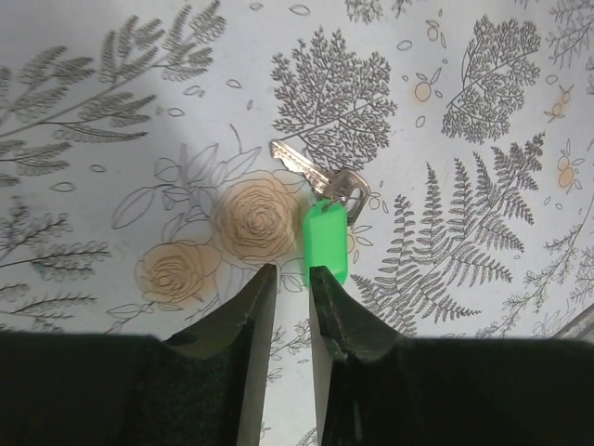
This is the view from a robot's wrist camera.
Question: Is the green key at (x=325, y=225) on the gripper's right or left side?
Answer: Right, no doubt.

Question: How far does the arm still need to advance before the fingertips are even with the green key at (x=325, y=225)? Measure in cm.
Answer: I'd say 1.9 centimetres.

